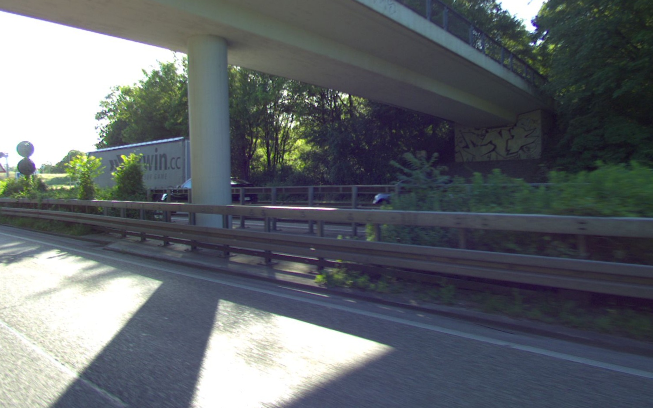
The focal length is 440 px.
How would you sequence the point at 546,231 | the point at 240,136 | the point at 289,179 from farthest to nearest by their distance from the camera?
the point at 240,136 → the point at 289,179 → the point at 546,231

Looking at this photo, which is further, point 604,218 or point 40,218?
point 40,218

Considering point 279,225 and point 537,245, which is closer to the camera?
point 537,245

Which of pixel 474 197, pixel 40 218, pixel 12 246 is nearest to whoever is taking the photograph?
pixel 474 197

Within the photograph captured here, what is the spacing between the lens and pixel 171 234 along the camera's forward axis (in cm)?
964

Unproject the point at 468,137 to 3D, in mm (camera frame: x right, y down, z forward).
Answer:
(9309, -4258, 28676)

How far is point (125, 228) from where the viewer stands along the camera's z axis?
1137cm

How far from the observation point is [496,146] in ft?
90.5

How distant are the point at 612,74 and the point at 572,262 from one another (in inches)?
692

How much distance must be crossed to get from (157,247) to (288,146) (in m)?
25.4

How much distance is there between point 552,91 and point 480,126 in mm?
6440

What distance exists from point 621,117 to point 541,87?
5.06 metres

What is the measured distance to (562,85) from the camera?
65.8 feet

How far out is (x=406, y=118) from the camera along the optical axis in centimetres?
2588

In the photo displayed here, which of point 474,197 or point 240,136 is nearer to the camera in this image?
point 474,197

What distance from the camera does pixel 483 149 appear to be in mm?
28177

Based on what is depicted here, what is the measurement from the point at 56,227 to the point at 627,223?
16862 mm

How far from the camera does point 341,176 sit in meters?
26.8

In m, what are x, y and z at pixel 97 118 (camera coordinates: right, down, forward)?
(-33.13, -12.06, 61.63)

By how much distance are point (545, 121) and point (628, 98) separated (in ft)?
15.2

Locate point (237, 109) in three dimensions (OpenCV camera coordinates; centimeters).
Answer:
(-678, -694, 3240)

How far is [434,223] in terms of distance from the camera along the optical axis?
5.63 meters

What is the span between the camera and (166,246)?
34.7 ft
